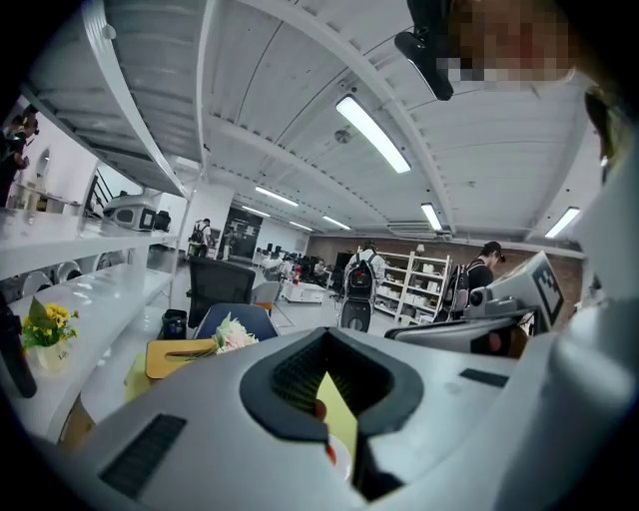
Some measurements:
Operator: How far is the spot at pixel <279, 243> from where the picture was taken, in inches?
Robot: 195.4 in from the camera.
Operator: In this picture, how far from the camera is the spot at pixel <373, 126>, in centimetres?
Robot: It's roughly 115.8 cm from the lens.
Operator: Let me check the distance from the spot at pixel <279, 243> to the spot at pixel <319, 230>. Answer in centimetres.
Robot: My estimate is 147.3 cm.
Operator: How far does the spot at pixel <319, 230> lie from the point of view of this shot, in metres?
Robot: Approximately 5.186 m.
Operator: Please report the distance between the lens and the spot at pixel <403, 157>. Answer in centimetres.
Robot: About 145.8 cm from the camera.
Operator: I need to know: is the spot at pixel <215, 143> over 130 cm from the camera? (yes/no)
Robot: Yes
